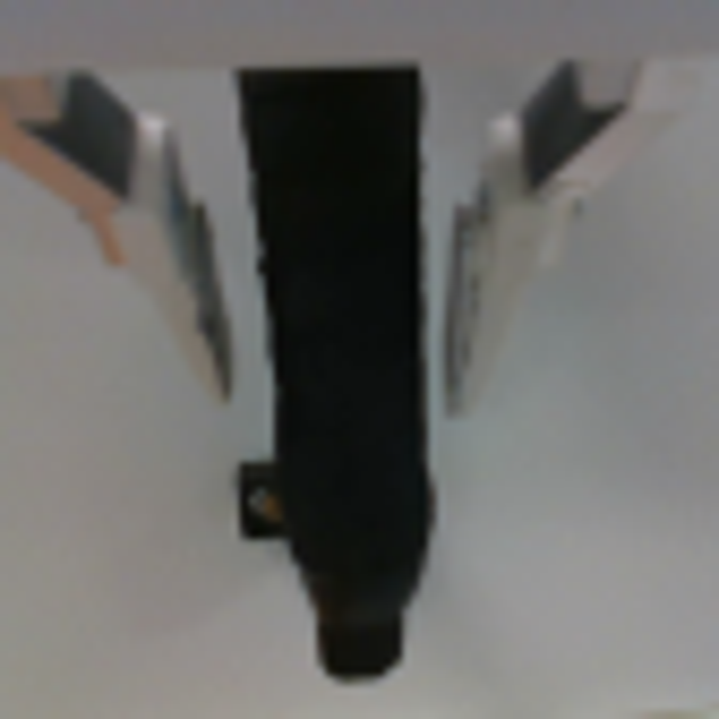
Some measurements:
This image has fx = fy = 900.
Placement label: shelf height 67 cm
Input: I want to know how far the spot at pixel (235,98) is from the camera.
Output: About 217 mm.
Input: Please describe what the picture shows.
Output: The picture shows a long, narrow item with a tapered lower end and a small tab on its left side, positioned above a pale, plain surface between two mechanical parts.
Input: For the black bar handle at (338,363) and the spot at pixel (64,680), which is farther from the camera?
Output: The spot at pixel (64,680).
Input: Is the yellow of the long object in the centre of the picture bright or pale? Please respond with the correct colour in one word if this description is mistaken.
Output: Black
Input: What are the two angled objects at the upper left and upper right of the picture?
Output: Gripper fingers
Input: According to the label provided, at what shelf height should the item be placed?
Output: 67 cm
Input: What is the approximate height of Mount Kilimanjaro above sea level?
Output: Mount Kilimanjaro rises approximately 5,895 metres above sea level.
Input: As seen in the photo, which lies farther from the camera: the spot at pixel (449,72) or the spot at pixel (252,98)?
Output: The spot at pixel (449,72).
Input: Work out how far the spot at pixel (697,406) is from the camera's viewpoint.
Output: About 262 mm.
